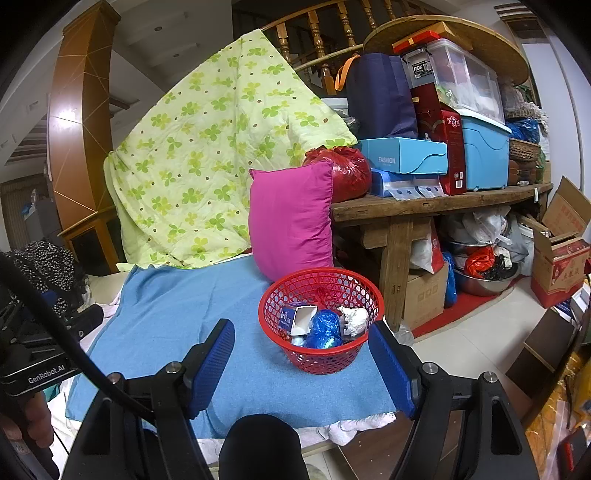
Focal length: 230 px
Prompt: Order the blue-and-white carton at pixel (292, 319) and the wooden table at pixel (443, 203) by distance to the camera: which is closest?
Response: blue-and-white carton

Prompt: What depth would a depth sensor at the camera report for the magenta pillow at pixel (290, 218)? (in centimeters)
Response: 55.8

Prompt: Could you work out the distance between the crumpled blue wrapper at pixel (324, 329) and the wooden table at pixel (443, 203)? (in centimeters)
Response: 59.3

Prompt: Which is the more distant of the crumpled blue wrapper at pixel (324, 329) and the blue cloth at pixel (177, 318)?
Response: blue cloth

Prompt: Please determine how far apart the blue cloth at pixel (177, 318) and the magenta pillow at pixel (290, 218) are. (in centimeters)
Response: 49.2

